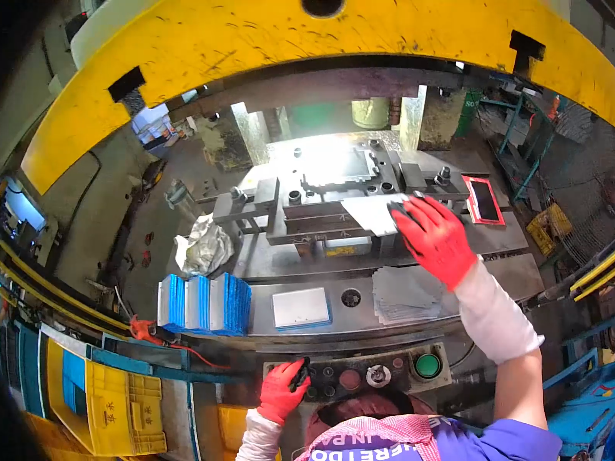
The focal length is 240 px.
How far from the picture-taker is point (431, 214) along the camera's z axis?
28.0 cm

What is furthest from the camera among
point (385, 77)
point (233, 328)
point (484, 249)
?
point (484, 249)

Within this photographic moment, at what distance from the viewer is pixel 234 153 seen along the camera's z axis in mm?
818

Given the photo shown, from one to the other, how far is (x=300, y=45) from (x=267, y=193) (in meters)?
0.434

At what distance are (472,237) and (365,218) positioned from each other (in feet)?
1.495

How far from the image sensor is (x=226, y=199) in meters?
0.587

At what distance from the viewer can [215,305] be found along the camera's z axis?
0.523 metres

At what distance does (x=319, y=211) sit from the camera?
456mm

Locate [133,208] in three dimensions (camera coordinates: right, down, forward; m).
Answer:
(-2.208, -0.299, 2.368)

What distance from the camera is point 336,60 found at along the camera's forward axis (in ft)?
0.677

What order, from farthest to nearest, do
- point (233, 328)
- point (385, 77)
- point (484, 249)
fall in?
point (484, 249)
point (233, 328)
point (385, 77)

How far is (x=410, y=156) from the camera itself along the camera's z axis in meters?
0.756

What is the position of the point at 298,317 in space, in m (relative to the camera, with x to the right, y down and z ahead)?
(-0.023, 0.194, 0.506)

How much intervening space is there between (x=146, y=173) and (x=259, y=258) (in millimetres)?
2922

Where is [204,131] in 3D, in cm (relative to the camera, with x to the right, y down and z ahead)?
(-37.8, -35.5, 74.0)

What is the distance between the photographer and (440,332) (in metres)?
0.603

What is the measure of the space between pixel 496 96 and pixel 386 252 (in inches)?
148.90

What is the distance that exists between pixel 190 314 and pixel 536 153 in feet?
10.550

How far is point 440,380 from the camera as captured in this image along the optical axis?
494 millimetres

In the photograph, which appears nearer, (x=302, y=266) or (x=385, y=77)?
(x=385, y=77)

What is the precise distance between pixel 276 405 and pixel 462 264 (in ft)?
1.259
